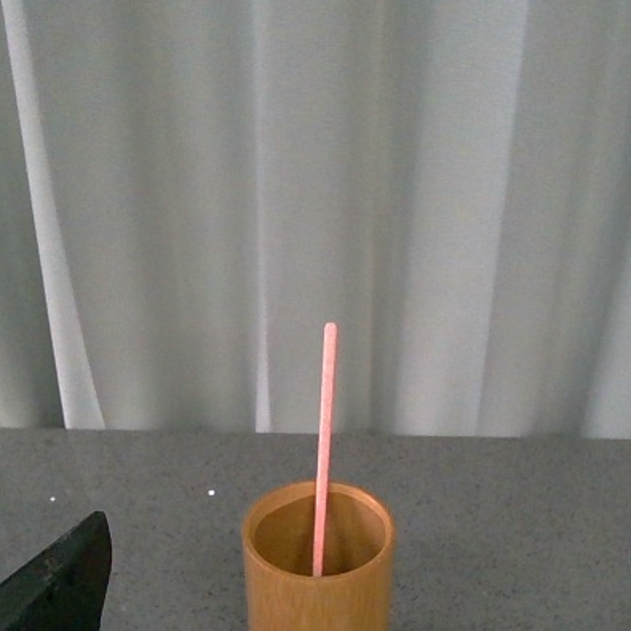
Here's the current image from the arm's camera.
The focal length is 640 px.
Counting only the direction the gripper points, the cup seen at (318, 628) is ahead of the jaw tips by 5 in.
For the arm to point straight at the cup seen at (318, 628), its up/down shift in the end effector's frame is 8 in down.
